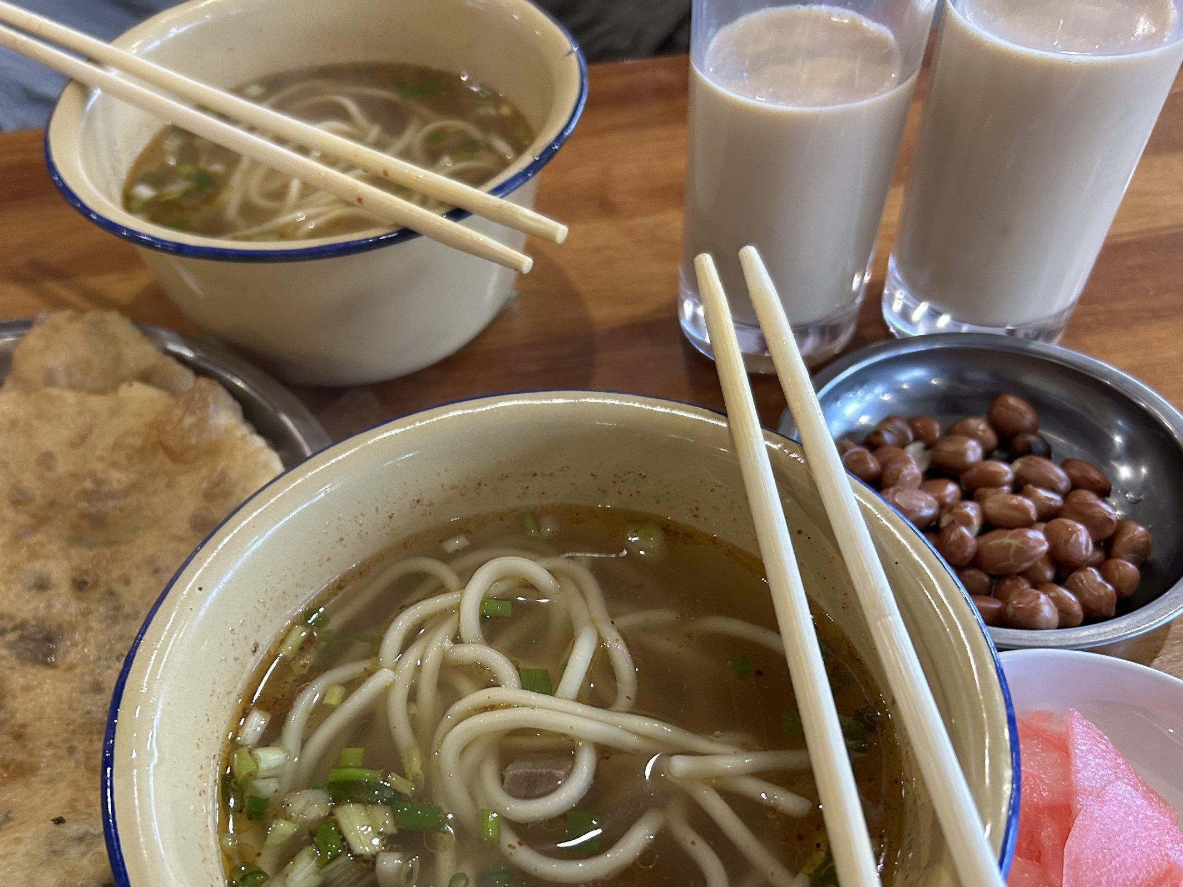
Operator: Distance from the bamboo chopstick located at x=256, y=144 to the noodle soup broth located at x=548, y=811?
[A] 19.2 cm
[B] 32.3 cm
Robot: A
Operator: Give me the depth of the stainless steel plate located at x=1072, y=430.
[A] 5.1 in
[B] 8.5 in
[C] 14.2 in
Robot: C
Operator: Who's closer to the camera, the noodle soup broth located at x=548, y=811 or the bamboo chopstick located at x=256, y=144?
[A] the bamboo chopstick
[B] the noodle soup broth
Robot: B
